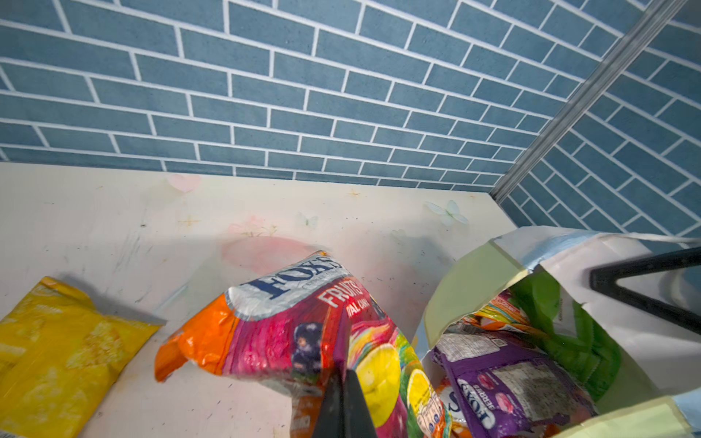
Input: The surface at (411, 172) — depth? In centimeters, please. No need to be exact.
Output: 63 centimeters.
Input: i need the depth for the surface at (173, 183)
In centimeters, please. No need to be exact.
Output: 44 centimeters.
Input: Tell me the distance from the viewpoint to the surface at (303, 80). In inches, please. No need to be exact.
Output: 16 inches.
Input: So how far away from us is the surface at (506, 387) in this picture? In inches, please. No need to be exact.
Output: 9 inches.
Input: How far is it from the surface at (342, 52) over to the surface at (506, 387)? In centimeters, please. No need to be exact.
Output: 48 centimeters.
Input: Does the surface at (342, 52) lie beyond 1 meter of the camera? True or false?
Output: False.
